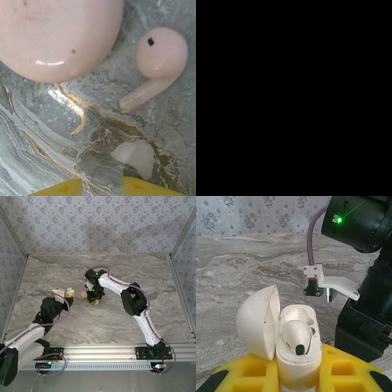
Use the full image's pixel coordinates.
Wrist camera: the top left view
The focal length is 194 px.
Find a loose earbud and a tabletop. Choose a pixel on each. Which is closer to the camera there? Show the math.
Loose earbud: pixel (158, 57), depth ≈ 5.8 cm
Tabletop: pixel (0, 143), depth ≈ 11.3 cm
Comparison: 5.8 < 11.3
Closer: loose earbud
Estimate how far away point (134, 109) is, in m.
0.079
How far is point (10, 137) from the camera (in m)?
0.108
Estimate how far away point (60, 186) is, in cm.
8.1
